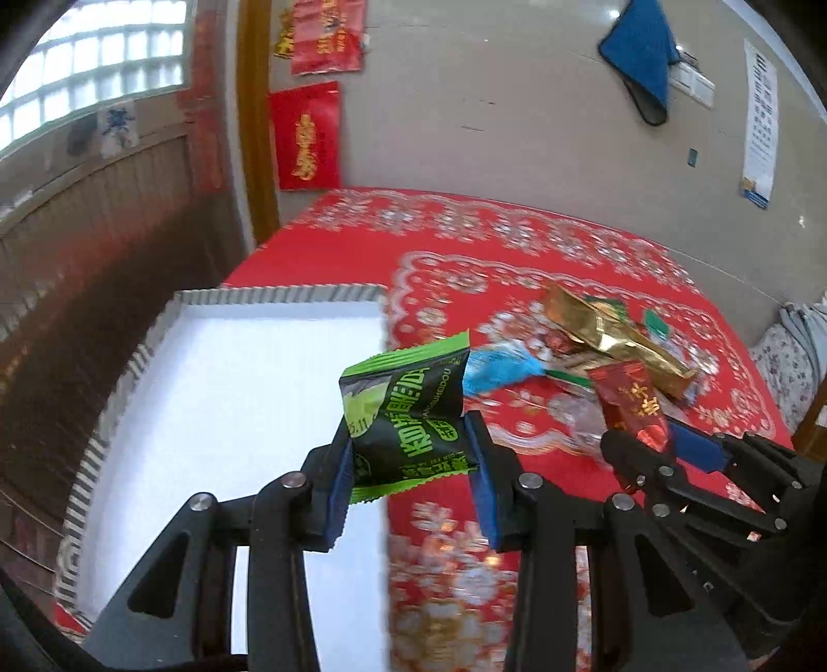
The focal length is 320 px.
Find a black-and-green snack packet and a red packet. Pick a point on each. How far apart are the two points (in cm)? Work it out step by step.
Black-and-green snack packet: at (400, 397), depth: about 10.3 cm
Red packet: at (305, 112), depth: about 54.0 cm
Gap across the image: about 56.7 cm
Depth gap = 54.0 - 10.3 = 43.7 cm
Straight-line distance = sqrt(gap across the image^2 + depth gap^2) = sqrt(56.7^2 + 43.7^2) = 71.6 cm
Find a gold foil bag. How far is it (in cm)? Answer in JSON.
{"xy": [581, 320], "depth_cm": 25.6}
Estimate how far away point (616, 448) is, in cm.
12.3
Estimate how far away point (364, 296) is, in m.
0.287
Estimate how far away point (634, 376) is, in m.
0.145
